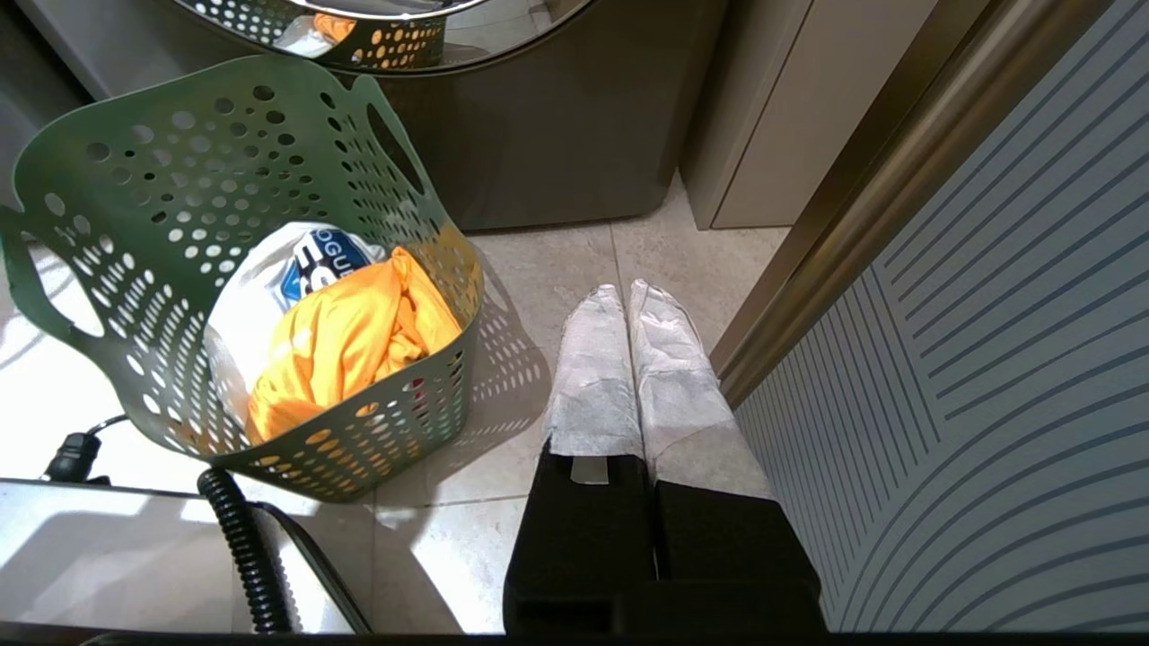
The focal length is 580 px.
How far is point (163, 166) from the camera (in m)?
0.586
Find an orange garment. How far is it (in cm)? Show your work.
Position in the image: (364, 326)
Edges: (255, 385), (436, 289)
Size in the image = sqrt((436 - 255)^2 + (385 - 289)^2) = 205 px
Physical size ≈ 21.3 cm
Distance = focal length * physical size / size in the image = 580 * 21.3 / 205 = 60.3 cm
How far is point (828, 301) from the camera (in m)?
0.434
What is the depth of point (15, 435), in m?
0.674
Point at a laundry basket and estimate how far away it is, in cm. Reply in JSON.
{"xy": [173, 171], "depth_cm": 59.8}
